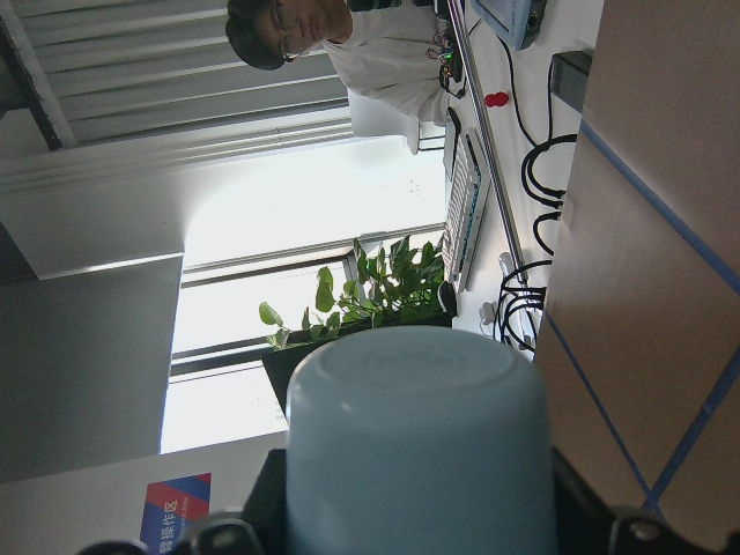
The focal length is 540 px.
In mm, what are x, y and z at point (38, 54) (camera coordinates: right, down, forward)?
(-1884, -1258, 3016)

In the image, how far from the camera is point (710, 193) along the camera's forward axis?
337 millimetres

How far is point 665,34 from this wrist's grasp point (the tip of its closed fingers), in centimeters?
34.1

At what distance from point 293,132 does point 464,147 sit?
8.677ft

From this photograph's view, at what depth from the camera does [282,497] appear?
130mm

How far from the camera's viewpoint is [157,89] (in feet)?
10.61

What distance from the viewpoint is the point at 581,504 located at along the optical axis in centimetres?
11.9

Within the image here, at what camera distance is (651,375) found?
17.34 inches

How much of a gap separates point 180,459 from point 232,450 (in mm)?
248

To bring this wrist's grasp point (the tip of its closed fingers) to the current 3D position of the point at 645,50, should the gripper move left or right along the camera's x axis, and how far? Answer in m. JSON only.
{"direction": "right", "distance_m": 0.179}

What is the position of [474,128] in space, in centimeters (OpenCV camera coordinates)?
(19.4, -28.3, 102.3)

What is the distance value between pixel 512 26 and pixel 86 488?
2.67 m

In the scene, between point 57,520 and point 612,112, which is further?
point 57,520

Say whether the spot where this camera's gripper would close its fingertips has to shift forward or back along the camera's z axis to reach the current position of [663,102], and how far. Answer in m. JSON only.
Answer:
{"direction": "forward", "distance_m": 0.206}

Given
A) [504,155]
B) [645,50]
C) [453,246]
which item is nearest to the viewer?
[645,50]

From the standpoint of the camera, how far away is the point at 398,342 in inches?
4.93

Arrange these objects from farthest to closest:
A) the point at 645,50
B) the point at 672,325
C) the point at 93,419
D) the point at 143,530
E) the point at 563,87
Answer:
the point at 93,419, the point at 143,530, the point at 563,87, the point at 672,325, the point at 645,50

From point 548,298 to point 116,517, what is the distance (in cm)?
242.5

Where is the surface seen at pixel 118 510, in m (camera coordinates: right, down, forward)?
(-1.131, 1.038, 2.387)

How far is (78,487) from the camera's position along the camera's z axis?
8.140 feet

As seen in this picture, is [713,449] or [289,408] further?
[713,449]

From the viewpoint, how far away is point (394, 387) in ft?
0.35

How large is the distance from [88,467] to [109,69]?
2.20 metres

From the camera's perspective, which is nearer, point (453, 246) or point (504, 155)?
point (504, 155)

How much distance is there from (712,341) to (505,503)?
327 mm

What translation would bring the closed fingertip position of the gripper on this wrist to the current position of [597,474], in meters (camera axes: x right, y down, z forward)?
(0.231, 0.155, 0.420)

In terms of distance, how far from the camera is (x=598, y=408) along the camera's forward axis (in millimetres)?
548
